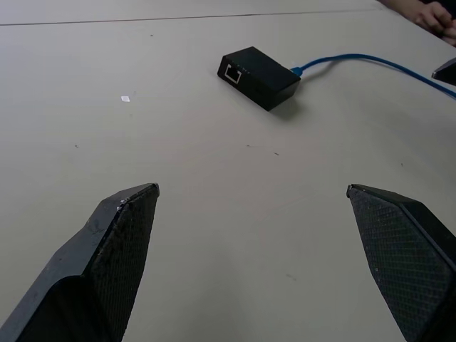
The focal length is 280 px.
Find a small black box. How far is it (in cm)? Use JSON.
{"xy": [268, 83], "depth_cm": 23.0}
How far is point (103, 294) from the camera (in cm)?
6.1
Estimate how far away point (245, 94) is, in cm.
23.6
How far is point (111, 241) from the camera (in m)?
0.064
